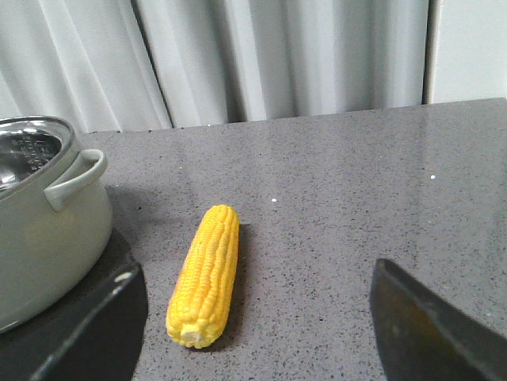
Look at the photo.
(1) How is the yellow corn positioned relative to the gripper's fingertips? Answer with x, y, z in inches, where the camera axes are x right, y down, z forward.
Solution: (-1.8, 2.6, 7.1)
